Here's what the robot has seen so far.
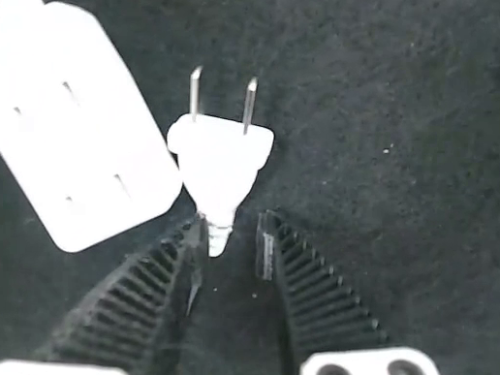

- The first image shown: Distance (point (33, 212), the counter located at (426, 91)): 10.9 centimetres
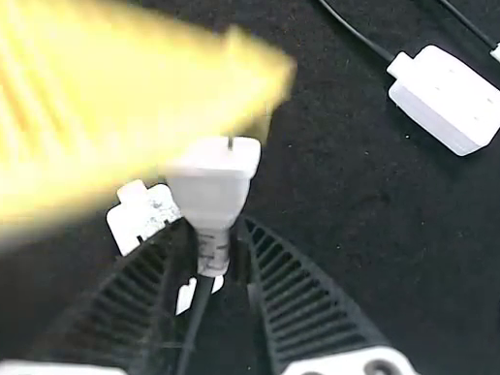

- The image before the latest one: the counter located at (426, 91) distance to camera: 11.1 centimetres
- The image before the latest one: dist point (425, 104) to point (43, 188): 9.5 centimetres
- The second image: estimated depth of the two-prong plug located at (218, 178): 11.1 centimetres
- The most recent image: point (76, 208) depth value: 19.0 centimetres
